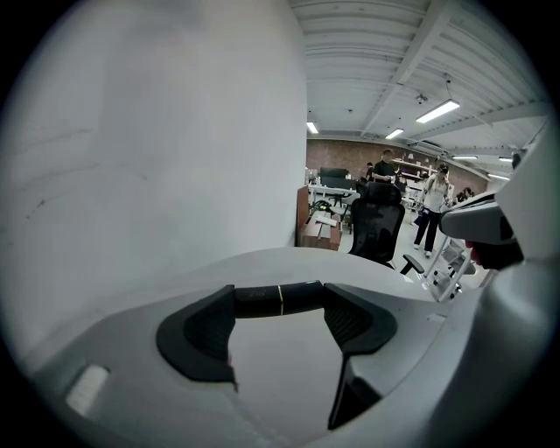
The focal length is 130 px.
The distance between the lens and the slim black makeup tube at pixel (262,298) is 8.4 cm.
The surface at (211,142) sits 29.6 cm from the camera.
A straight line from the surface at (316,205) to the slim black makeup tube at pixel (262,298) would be 323.4 cm long.
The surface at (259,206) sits 59.0 cm from the camera.
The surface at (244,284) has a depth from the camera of 19.0 cm.
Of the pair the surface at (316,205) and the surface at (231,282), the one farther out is the surface at (316,205).
